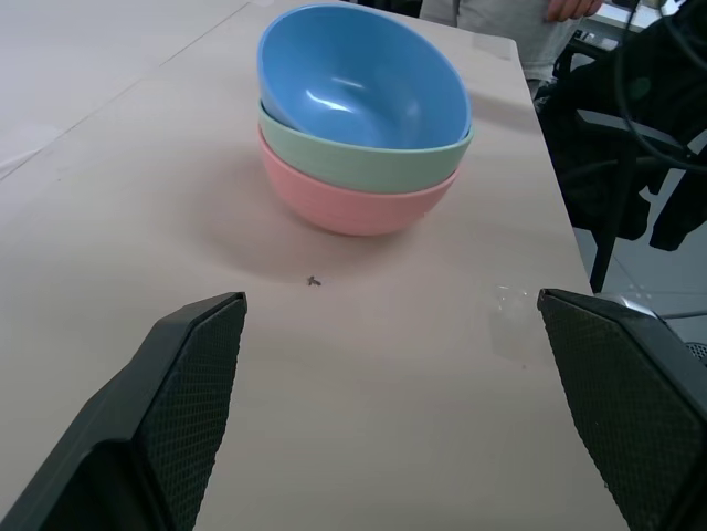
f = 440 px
Would you say the spot at pixel column 681, row 100 lies more than 160 cm from where the camera is? True or false?
false
From this vantage point, how far off is the blue bowl located at column 356, row 81? No need to be exact.
33 cm
Give me the range from the camera to the pink bowl located at column 354, row 207. No need to be exact.
24 cm
how about the green bowl located at column 365, row 160, is it farther than 10 cm from the camera
True or false?
true
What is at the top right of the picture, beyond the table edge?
a chair with dark fabric on it
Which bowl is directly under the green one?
the pink bowl
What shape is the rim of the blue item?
The rim of the blue item is round.
